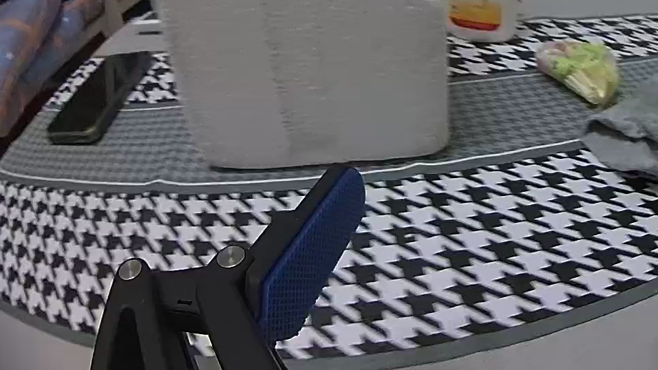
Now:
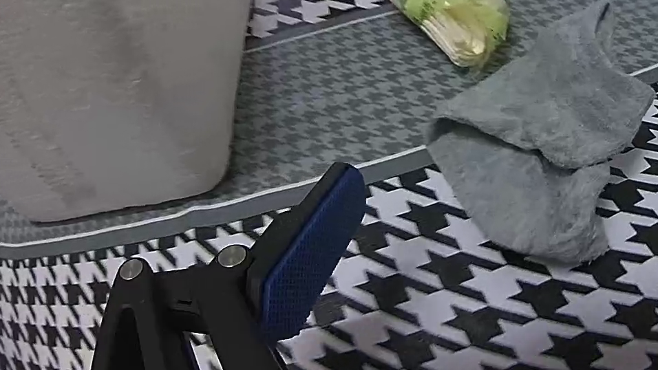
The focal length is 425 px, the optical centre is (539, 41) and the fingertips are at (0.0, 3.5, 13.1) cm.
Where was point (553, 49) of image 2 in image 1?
[651, 89]
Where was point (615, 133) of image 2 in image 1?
out of view
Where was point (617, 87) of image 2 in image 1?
out of view
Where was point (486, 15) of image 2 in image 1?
[608, 74]
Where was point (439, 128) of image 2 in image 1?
[589, 127]
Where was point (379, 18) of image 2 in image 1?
[528, 77]
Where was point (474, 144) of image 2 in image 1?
[608, 138]
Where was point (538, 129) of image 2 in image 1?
[648, 124]
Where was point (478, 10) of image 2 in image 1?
[604, 70]
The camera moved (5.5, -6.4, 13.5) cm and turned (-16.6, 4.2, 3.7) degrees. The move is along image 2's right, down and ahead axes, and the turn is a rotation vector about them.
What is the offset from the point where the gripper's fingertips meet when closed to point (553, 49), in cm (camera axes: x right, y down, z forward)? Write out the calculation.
Same point in image 1: (651, 89)
Lens distortion: small
Without the rotation = (651, 89) rotated by (16.6, -4.2, -3.7) degrees = (618, -41)
Parallax in y = -41 - 49 = -90 px
Pixels from centre = -41 - 41 = -82 px
Depth = (focal length * move down - pixels from centre * move ahead) / parallax = (425 * (-6.4) - (-82) * 13.5) / (-90) = (-2720 - (-1107)) / (-90) = -1613 / (-90) = 17.9 cm
Right of the camera = (x - centre x) * depth / focal length = (553 - 539) * 17.9 / 425 = 0.6 cm
Down from the camera = (y - centre y) * depth / focal length = (49 - 41) * 17.9 / 425 = 0.3 cm
From the fingertips = (right, down, depth) - fingertips = (0.6, 0.3, 17.9) - (0.0, 3.5, 13.1) = (0.6, -3.2, 4.8) cm
Between the fingers? no
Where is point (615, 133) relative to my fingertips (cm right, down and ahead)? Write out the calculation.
Same point in image 1: out of view, so can't triangulate
Depth by eye: about 14.5 cm
Right of the camera = (x - centre x) * depth / focal length = (615 - 539) * 14.5 / 425 = 2.6 cm
Down from the camera = (y - centre y) * depth / focal length = (133 - 41) * 14.5 / 425 = 3.1 cm
From the fingertips = (right, down, depth) - fingertips = (2.6, 3.1, 14.5) - (0.0, 3.5, 13.1) = (2.6, -0.4, 1.4) cm
Between the fingers? maybe
